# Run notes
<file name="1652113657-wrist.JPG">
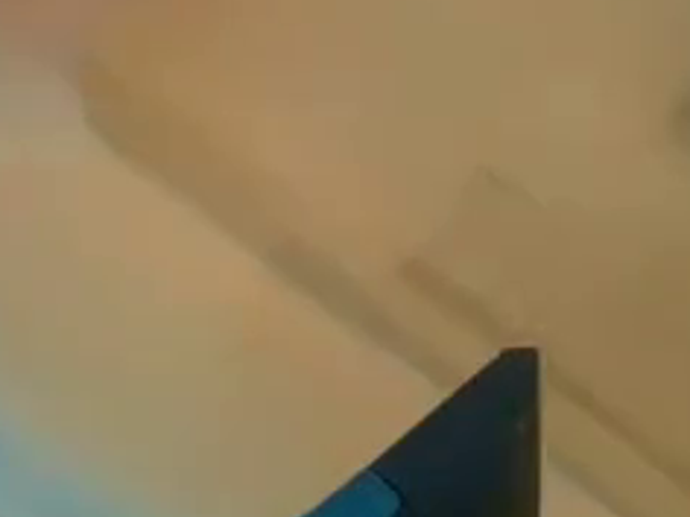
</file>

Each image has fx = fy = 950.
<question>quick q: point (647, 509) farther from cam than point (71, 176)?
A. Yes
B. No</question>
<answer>B.</answer>
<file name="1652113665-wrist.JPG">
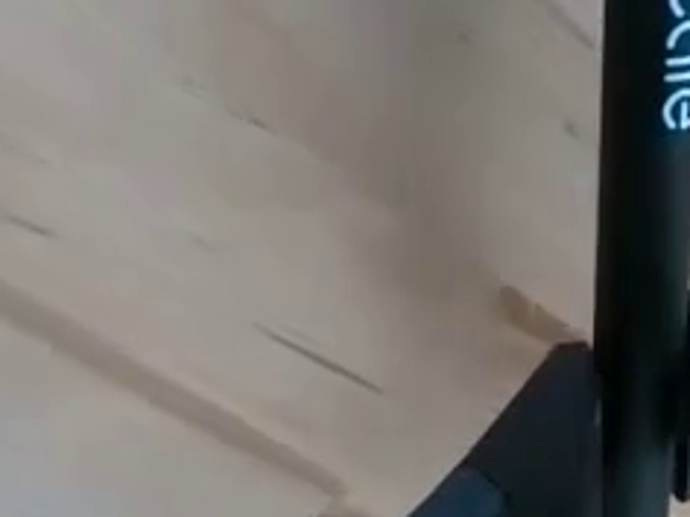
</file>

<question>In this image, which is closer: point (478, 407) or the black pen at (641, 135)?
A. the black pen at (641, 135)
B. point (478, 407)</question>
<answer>A.</answer>
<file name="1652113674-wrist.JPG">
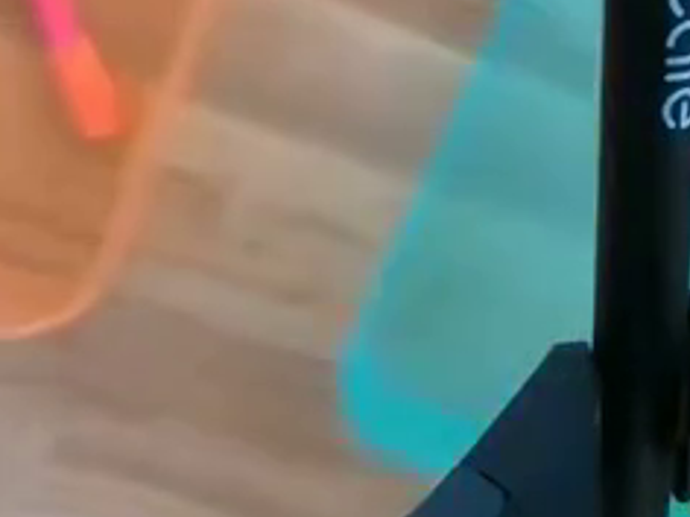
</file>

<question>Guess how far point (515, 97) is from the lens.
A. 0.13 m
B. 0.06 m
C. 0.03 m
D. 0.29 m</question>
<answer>D.</answer>
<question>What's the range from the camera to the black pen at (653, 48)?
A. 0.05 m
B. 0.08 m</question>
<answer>B.</answer>
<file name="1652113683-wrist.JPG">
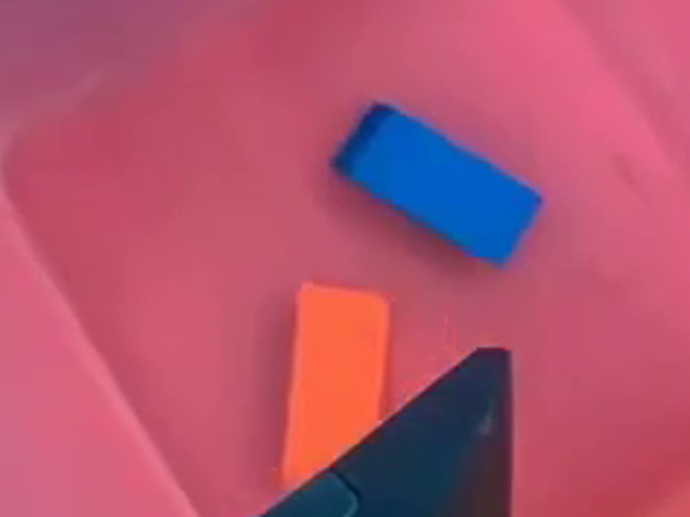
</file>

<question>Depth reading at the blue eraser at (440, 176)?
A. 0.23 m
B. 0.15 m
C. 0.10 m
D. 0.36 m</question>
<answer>A.</answer>
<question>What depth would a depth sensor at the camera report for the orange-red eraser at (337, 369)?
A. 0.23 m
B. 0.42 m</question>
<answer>A.</answer>
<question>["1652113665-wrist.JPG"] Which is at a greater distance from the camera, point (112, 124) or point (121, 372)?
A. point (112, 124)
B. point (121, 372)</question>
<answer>B.</answer>
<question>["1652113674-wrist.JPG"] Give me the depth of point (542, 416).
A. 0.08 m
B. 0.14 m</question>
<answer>A.</answer>
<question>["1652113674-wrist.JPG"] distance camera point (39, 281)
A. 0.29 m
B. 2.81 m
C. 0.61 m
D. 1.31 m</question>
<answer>A.</answer>
